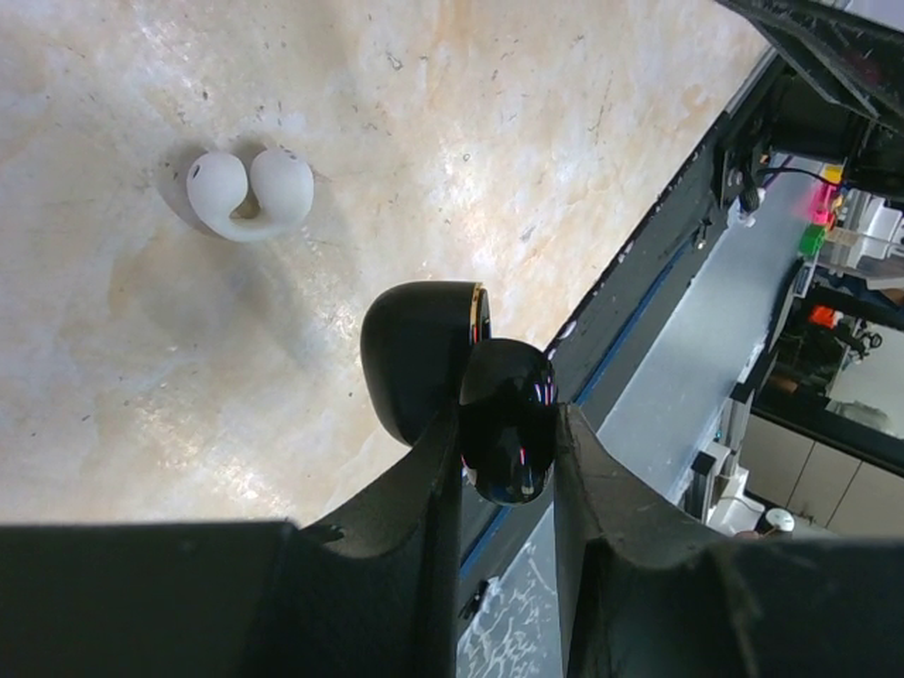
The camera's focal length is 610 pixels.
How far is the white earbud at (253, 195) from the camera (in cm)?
13.3
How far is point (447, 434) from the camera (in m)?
0.12
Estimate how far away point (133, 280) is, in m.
0.13
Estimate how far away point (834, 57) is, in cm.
16.0
